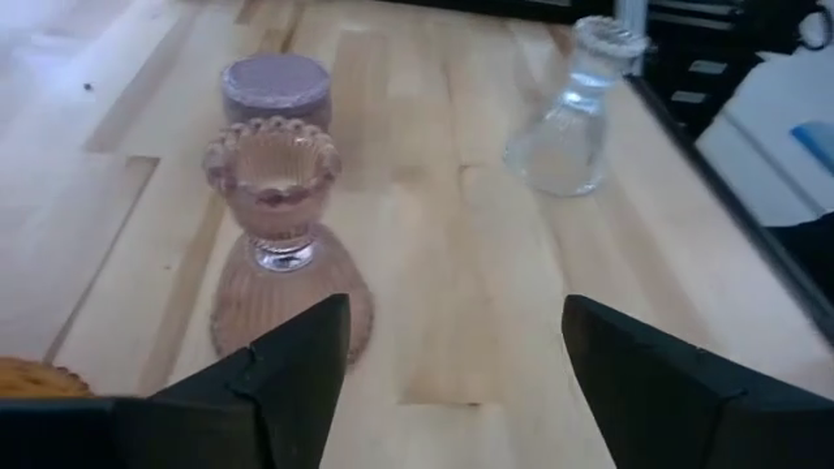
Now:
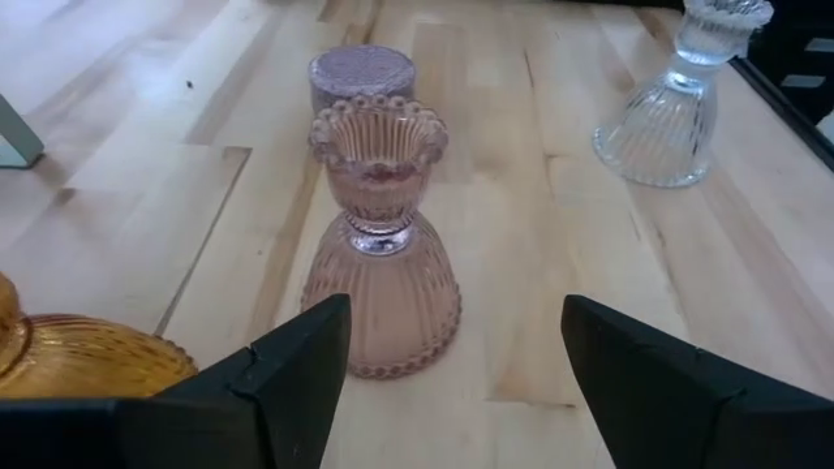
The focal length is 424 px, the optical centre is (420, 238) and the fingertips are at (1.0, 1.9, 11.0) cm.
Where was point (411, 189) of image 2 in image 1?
[308, 210]
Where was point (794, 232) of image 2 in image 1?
[672, 237]
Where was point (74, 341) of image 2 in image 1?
out of view
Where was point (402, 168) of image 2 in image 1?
[294, 193]
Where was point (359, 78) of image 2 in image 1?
[272, 89]
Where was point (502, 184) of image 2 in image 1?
[417, 194]
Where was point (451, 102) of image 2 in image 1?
[371, 110]
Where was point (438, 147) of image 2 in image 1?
[331, 172]
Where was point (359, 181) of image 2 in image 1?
[254, 205]
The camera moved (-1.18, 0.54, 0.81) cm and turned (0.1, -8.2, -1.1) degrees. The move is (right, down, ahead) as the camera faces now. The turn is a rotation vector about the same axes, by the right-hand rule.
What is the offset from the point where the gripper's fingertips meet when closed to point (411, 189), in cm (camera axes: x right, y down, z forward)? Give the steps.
Match in image 1: (308, 210)
Lens distortion: small
Corrected for the turn = (308, 210) rotated by (-0.1, 8.2, 1.1) degrees = (372, 210)
Disparity in x = 372 − 411 = -39 px
Pixels from centre = 372 − 420 = -48 px
Depth = (focal length × move right − pixels from centre × move ahead) / disparity = (424 × (-1.18) − (-48) × 0.81) / (-39) = (-500.32 − (-38.88)) / (-39) = -461.44 / (-39) = 11.8 cm
Right of the camera = (x − centre x) × depth / focal length = (411 − 420) × 11.8 / 424 = -0.3 cm
Down from the camera = (y − centre y) × depth / focal length = (189 − 238) × 11.8 / 424 = -1.4 cm
From the fingertips = (right, down, depth) − fingertips = (-0.3, -1.4, 11.8) − (1.0, 1.9, 11.0) = (-1.3, -3.3, 0.8) cm
If I closed now, would that point be between the fingertips? no
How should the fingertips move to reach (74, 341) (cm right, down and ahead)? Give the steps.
Match in image 1: out of view, so can't triangulate
Depth ≈ 11.5 cm
Right of the camera ≈ -9.5 cm
Down from the camera ≈ 2.9 cm
From the fingertips = (right, down, depth) − fingertips = (-9.5, 2.9, 11.5) − (1.0, 1.9, 11.0) = (-10.5, 1.0, 0.5) cm
If I closed now, would that point be between the fingertips? no
